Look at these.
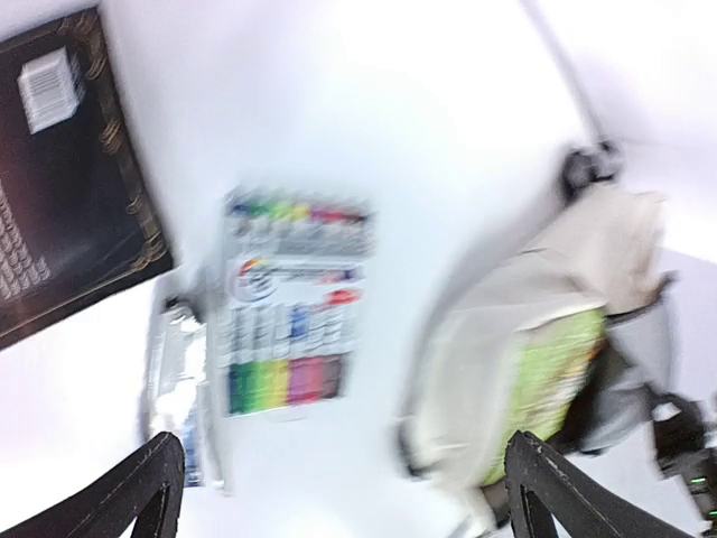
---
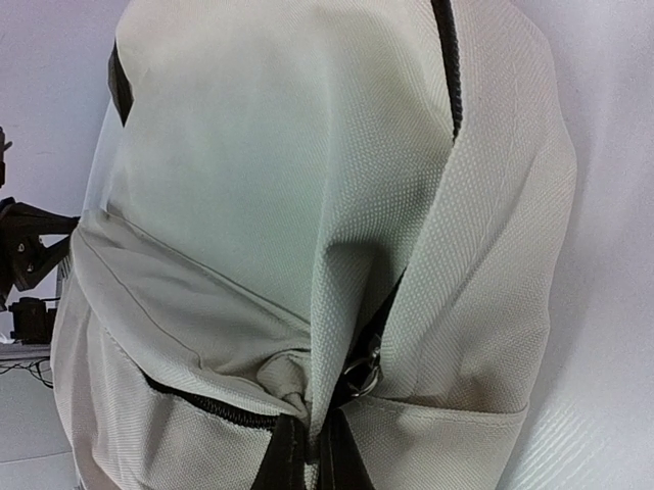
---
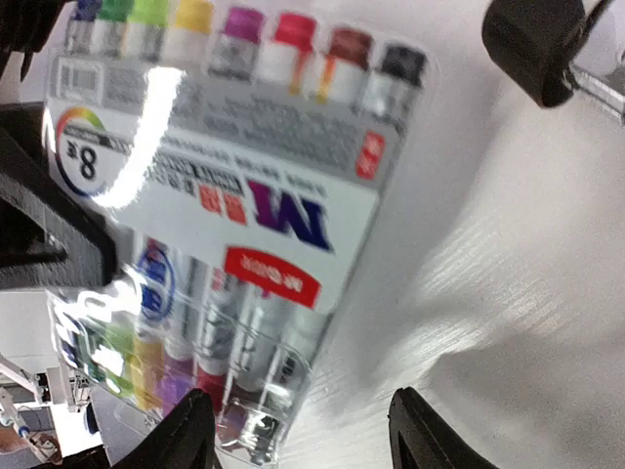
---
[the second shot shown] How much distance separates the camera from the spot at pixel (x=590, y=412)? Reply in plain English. About 0.116m.
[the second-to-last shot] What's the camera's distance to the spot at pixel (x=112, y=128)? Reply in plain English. 0.525m from the camera.
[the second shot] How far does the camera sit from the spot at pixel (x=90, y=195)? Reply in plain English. The depth is 0.587m.
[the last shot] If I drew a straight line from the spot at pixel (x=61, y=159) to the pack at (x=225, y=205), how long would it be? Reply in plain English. It's about 0.056m.
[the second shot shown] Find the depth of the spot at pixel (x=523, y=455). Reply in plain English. 0.133m from the camera.
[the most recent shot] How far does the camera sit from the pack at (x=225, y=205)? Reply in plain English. 0.071m.
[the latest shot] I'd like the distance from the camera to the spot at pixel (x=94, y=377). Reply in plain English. Roughly 0.114m from the viewpoint.
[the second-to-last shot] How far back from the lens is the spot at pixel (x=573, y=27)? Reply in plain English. Estimated at 0.121m.
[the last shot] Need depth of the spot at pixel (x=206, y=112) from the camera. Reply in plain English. 0.065m or so.
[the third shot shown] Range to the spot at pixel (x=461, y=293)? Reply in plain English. About 0.096m from the camera.
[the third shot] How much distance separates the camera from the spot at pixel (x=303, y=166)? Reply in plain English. Its depth is about 0.065m.
